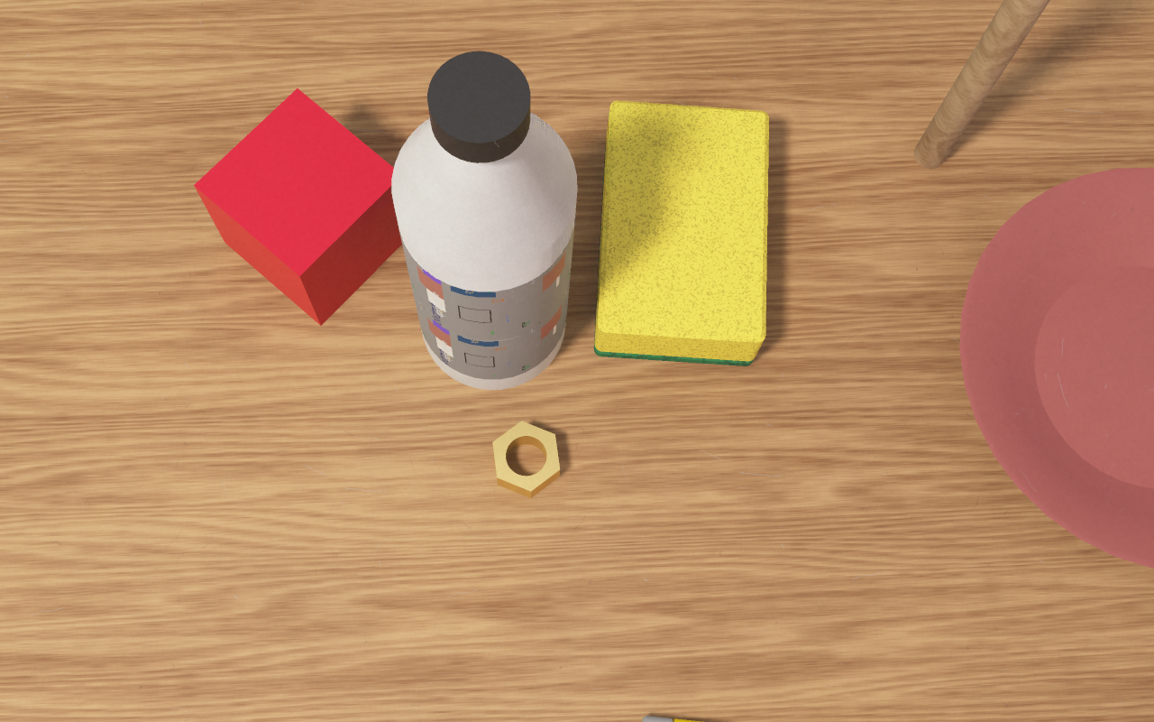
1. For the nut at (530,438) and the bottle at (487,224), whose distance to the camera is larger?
The nut is more distant.
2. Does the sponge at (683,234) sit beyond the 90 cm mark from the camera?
no
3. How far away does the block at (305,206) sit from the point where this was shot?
Close to 52.8 cm.
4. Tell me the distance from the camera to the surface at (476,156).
The camera is 39.6 cm from the surface at (476,156).
